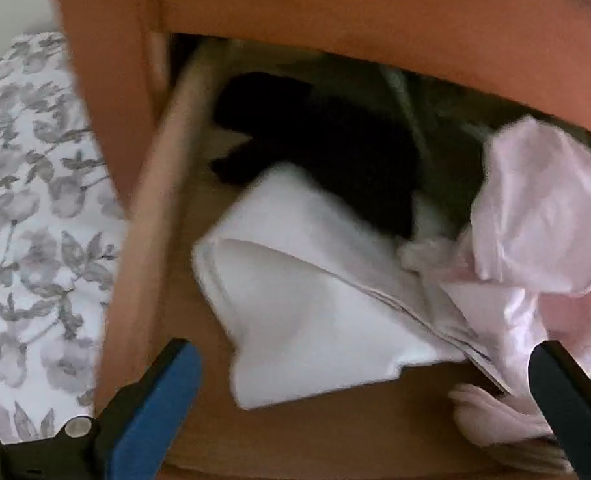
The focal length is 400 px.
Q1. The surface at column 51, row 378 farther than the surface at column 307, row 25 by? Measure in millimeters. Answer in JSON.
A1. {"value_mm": 174}

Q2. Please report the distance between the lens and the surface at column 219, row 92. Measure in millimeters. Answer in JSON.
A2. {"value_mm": 228}

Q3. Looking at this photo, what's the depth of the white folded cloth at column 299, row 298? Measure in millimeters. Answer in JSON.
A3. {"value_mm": 163}

